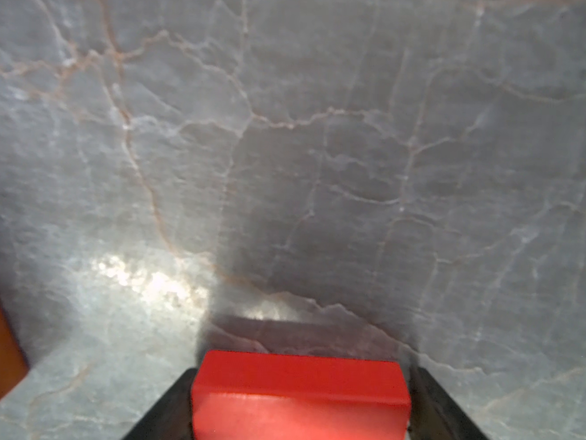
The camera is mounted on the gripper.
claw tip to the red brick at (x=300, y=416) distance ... 0.016 m
